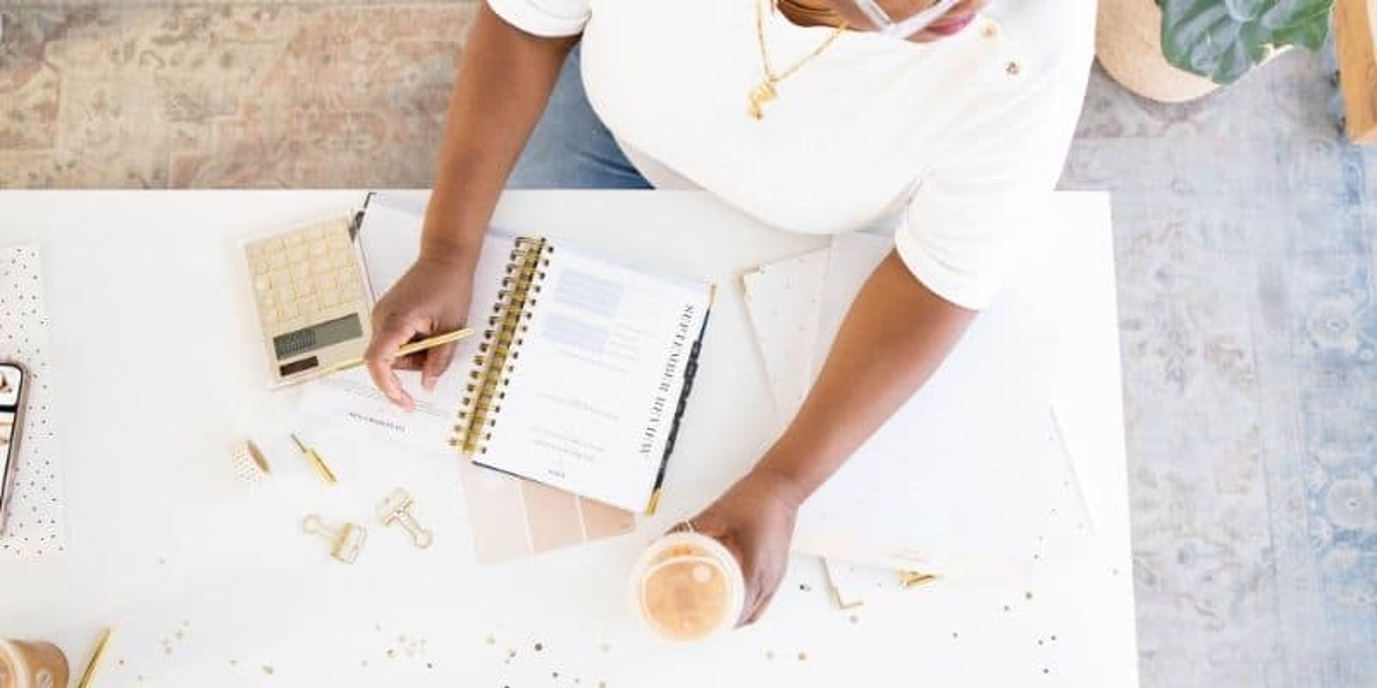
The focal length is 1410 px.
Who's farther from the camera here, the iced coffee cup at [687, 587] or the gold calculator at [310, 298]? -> gold calculator
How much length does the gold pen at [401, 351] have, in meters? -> 0.15
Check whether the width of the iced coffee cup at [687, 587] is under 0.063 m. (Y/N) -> N
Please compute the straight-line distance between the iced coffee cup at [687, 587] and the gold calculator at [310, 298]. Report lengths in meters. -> 0.45
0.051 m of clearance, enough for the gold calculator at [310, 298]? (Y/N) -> N
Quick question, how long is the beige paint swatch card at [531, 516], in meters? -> 0.15
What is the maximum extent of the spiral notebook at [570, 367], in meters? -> 0.35
